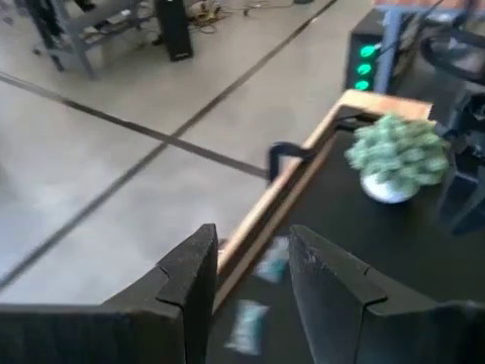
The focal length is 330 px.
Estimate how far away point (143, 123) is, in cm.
254.4
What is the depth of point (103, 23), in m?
3.40
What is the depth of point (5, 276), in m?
1.66
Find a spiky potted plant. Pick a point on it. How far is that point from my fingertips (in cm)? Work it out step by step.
Where the fingertips would meet: at (256, 242), depth ~ 11.0 cm
Spiky potted plant: at (396, 153), depth ~ 51.2 cm
Ahead = object depth - fingertip depth = 51.2 - 11.0 = 40.2 cm
Right of the fingertips ~ 25.8 cm
Down from the fingertips ~ -6.9 cm
Straight-line distance = sqrt(ahead**2 + right**2 + down**2) = sqrt(40.2**2 + 25.8**2 + (-6.9)**2) = 48.3 cm
